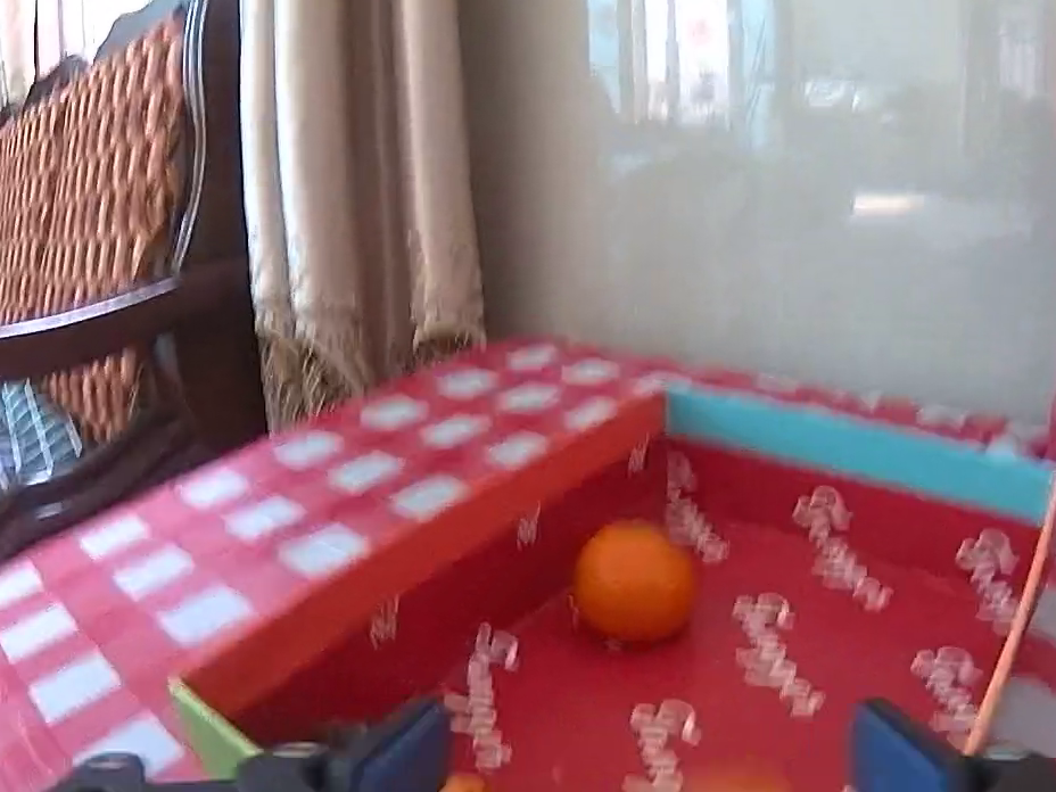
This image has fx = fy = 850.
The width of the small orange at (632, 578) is 4 cm.
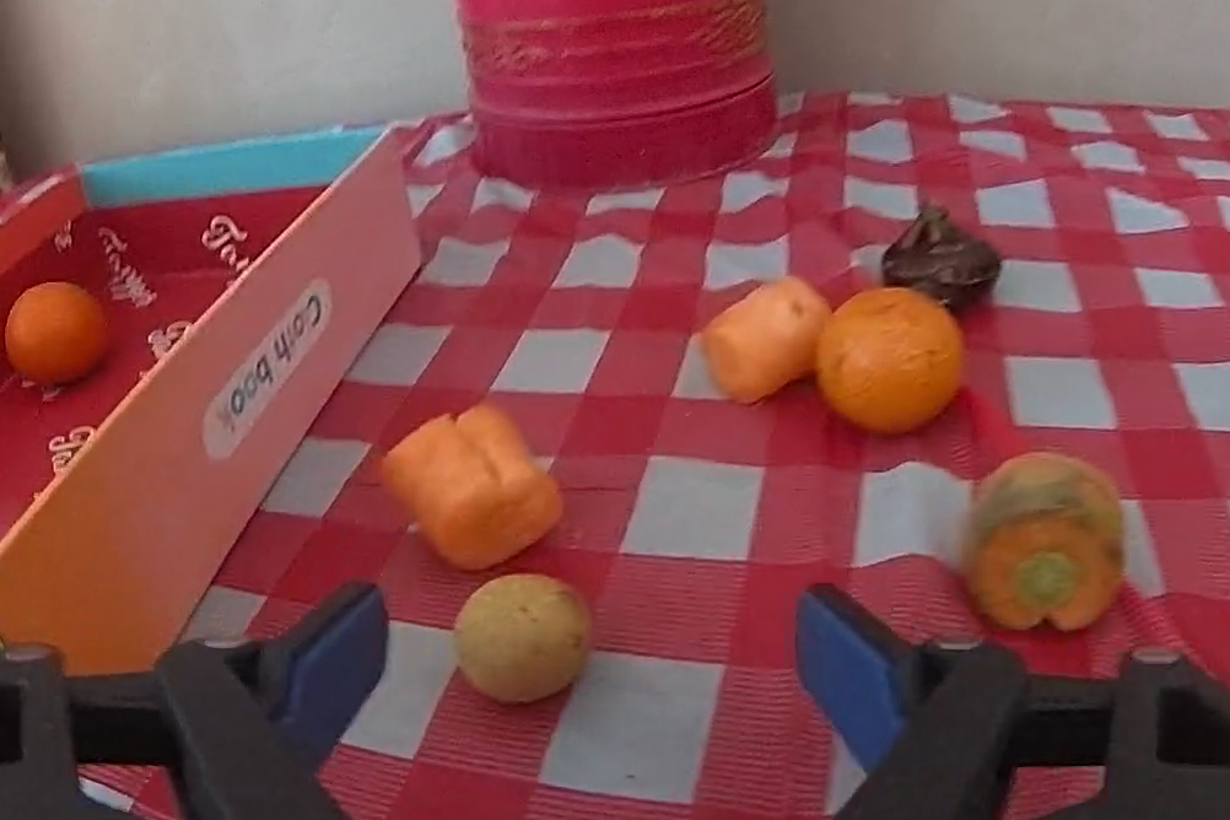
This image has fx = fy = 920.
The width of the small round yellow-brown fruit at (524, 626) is 3 cm.
